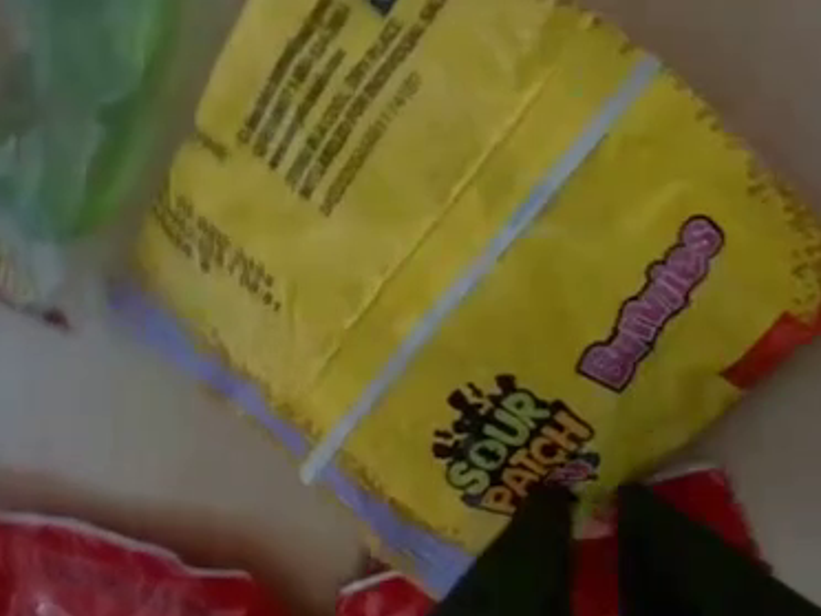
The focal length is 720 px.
Suppose the image is mirrored top-to-bottom; is the red packet @ <58, 614> then positioned lower in it than the yellow packet @ <477, 270>?
No
If the left half of the photo were blacked out, could you still see the pale green packet @ <16, 124>?
No
If the red packet @ <58, 614> were nudged toward the picture's centre line, which way would it travel, left or right?
Right
Were both items moved onto the same ray from the camera without changing their distances, which would be the occluded one, the yellow packet @ <477, 270> or the red packet @ <58, 614>?
The red packet
At a constant speed, which of the red packet @ <58, 614> or the yellow packet @ <477, 270> would the camera reach later if heading straight for it?
The red packet
Excluding the object nearer the left edge of the view, which one remains, the pale green packet @ <16, 124> or the yellow packet @ <477, 270>?
The yellow packet
